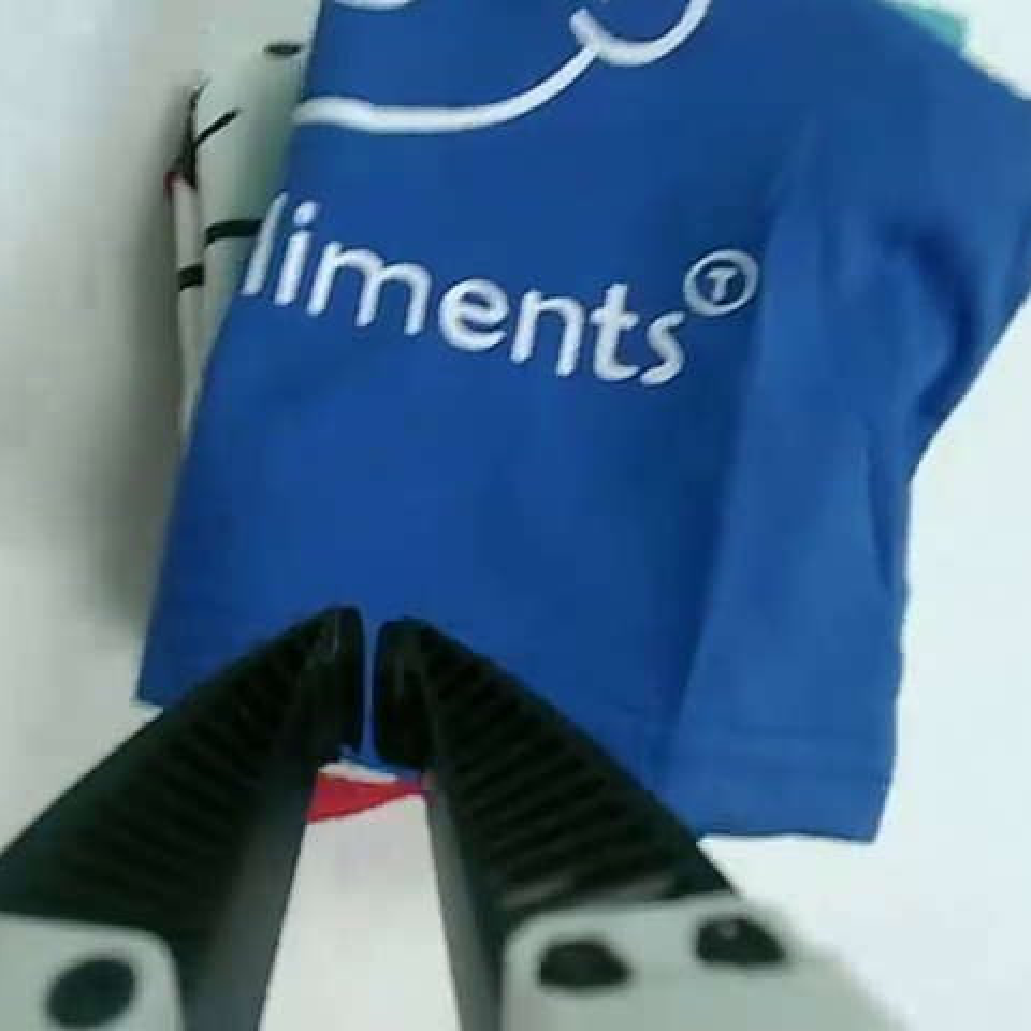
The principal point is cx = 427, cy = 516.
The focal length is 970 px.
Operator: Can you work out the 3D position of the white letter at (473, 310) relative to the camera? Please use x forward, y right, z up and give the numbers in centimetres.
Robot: (19.3, 1.0, 4.1)
